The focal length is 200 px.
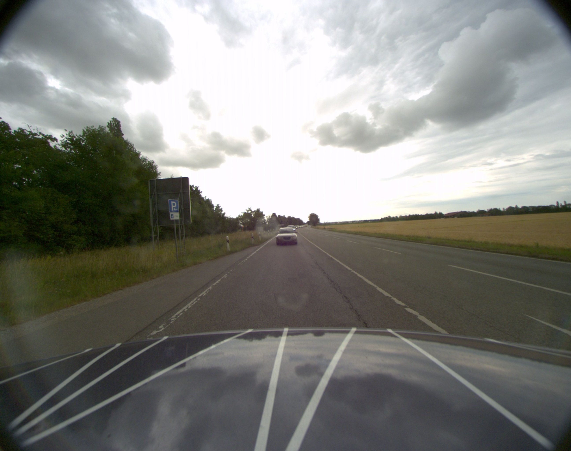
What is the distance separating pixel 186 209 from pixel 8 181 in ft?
25.1

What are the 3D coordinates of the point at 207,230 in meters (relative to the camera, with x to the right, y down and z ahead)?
(-12.89, 0.44, 32.59)

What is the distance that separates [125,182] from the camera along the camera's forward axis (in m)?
15.1

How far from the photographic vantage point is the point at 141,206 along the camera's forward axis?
16.7 meters

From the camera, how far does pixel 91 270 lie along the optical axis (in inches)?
289

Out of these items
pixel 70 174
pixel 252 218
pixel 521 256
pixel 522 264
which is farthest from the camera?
pixel 252 218

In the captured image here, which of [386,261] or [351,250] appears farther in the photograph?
[351,250]

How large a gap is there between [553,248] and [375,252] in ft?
27.6

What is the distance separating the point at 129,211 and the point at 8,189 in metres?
5.77

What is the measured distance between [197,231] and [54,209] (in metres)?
18.1

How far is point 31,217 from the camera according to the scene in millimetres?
10269

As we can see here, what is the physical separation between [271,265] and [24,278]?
324 inches

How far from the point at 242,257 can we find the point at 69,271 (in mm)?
6979

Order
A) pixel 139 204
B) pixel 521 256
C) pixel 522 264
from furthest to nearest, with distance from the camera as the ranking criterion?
pixel 139 204
pixel 521 256
pixel 522 264

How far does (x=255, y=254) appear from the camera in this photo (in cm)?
1219

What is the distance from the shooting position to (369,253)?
444 inches

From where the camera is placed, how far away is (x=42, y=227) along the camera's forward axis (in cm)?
1109

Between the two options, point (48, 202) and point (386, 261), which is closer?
point (386, 261)

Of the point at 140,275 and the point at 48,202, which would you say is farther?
the point at 48,202

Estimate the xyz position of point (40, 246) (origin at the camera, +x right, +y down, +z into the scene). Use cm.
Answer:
(-1391, 107, 1135)

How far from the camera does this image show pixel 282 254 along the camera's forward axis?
474 inches

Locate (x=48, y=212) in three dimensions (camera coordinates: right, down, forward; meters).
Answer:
(-13.71, -0.89, 11.56)

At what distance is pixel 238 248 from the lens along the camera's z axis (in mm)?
16457
